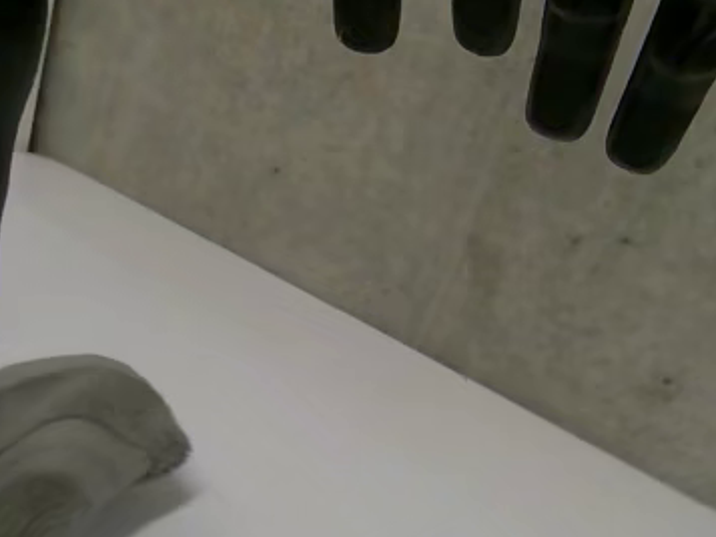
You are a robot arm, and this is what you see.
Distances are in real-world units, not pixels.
From the spot at column 568, row 211 to the spot at column 71, row 419 it is 45 centimeters.
Measured from the camera, the spot at column 674, row 519 is 59 centimeters away.
The spot at column 289, row 497 sits 46 centimeters from the camera.
Seen from the camera, the spot at column 281, row 493 lies at a depth of 46 centimeters.
Between the spot at column 568, row 211 and the spot at column 71, row 419, the one that lies farther from the camera is the spot at column 568, row 211.
The camera sees the spot at column 364, row 439 at a depth of 55 centimeters.
